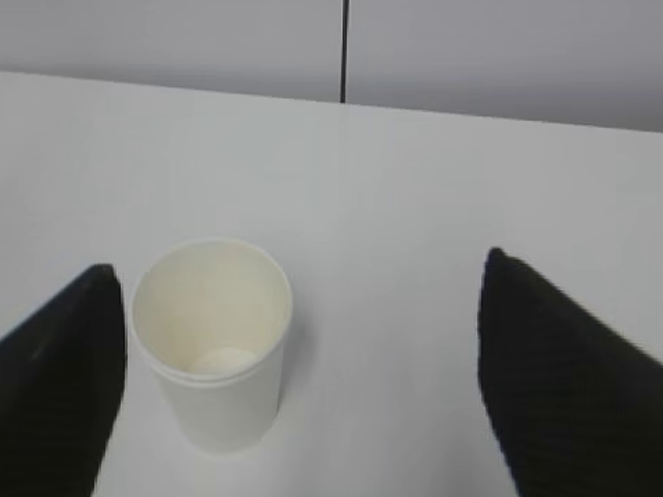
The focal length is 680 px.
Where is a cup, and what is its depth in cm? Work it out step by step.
Location: (211, 339)
Opposite edges: (190, 440), (223, 239)
Size in pixels = sqrt((223 - 190)**2 + (440 - 239)**2) = 204 px
True size ~ 10.2 cm
Distance = focal length * true size / size in pixels = 680 * 10.2 / 204 = 34.0 cm
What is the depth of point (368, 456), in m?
0.345
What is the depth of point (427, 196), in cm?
47.7
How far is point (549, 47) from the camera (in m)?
0.515
